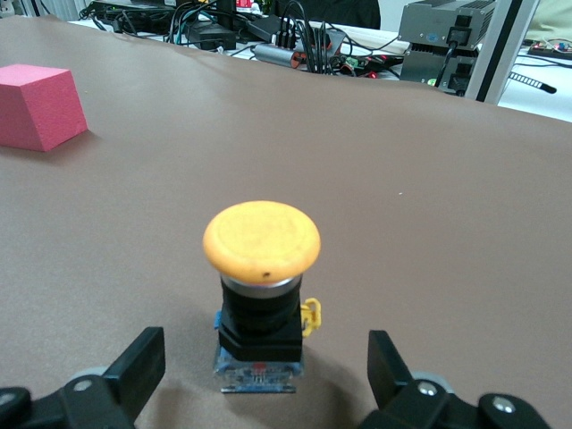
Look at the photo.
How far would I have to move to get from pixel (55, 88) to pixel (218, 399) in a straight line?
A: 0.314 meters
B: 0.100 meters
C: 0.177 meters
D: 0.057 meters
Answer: A
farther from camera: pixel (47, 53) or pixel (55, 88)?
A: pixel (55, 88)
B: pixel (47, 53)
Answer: B
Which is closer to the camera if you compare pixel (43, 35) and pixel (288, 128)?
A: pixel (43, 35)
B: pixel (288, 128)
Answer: B
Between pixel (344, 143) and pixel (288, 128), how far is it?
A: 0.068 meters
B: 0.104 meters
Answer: A
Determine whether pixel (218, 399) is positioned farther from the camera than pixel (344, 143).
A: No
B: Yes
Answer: A
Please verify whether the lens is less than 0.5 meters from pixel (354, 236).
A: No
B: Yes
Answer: B
